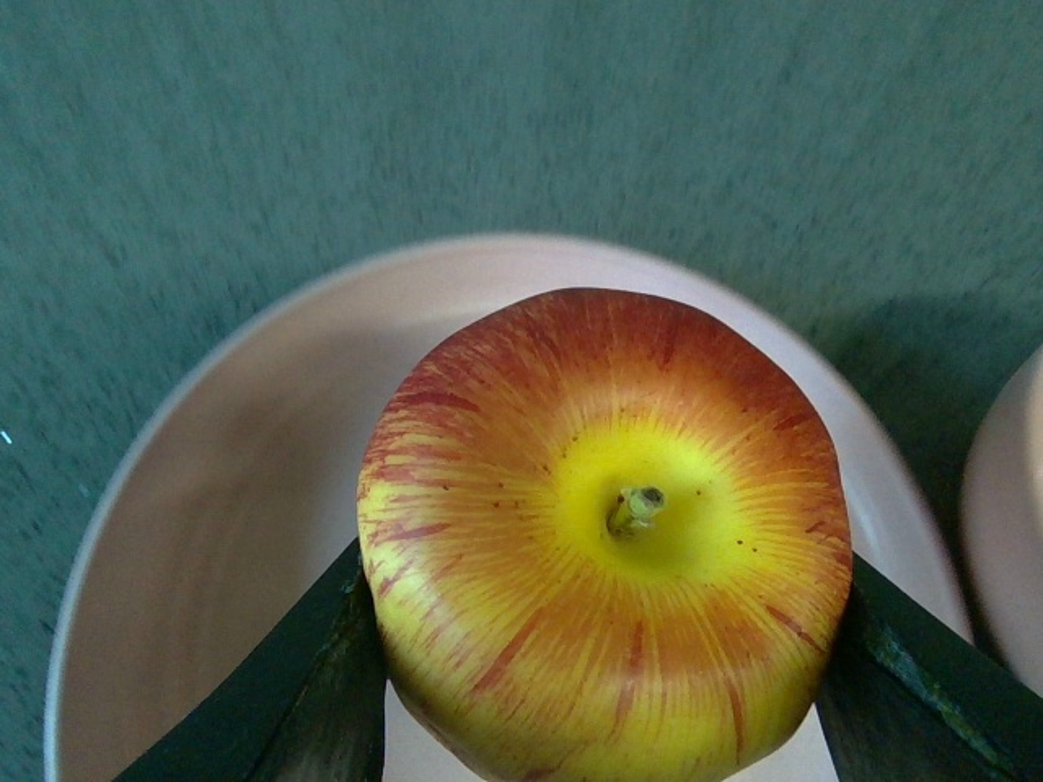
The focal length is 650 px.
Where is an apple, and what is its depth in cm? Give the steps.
Pixel: (607, 536)
Endpoints: (359, 535), (849, 535)
Apparent size = 849 - 359 = 490 px
True size ≈ 6.1 cm
Depth = focal length × true size / apparent size = 650 × 6.1 / 490 = 8.1 cm
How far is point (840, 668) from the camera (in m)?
0.082
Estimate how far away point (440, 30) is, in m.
0.270
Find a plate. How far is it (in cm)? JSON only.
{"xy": [225, 509], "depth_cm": 16.0}
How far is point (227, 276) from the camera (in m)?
0.206
